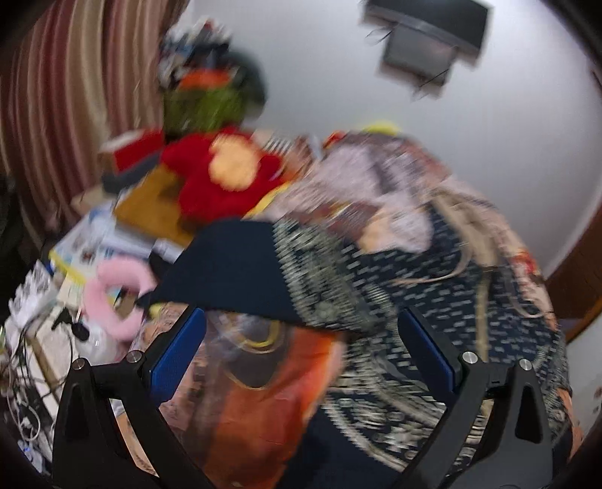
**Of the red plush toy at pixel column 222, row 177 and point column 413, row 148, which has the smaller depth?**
The red plush toy at pixel column 222, row 177

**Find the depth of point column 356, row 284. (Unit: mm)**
Roughly 336 millimeters

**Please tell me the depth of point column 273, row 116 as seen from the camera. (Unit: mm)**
Roughly 1463 millimeters

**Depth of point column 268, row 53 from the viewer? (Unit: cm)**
Roughly 115.1 centimeters

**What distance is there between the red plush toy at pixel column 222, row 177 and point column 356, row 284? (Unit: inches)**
Roughly 12.4 inches

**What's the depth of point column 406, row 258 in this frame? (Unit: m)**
Roughly 0.393 meters

